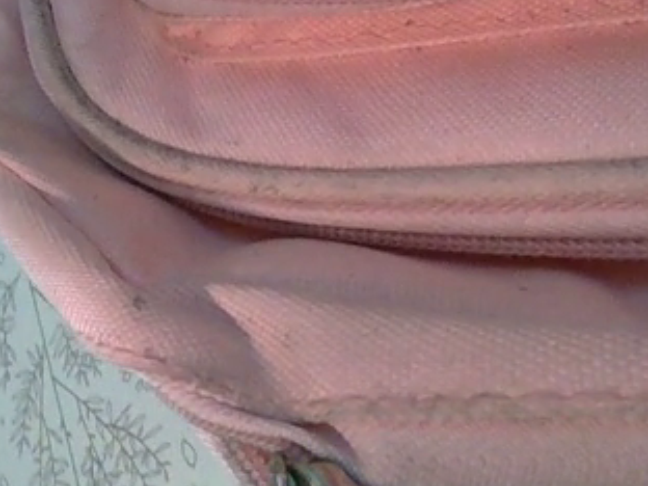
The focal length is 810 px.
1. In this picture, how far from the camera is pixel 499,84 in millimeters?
89 mm
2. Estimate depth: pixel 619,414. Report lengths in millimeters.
65 mm
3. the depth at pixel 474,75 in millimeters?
90 mm
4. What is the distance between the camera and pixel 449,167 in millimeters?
88 mm
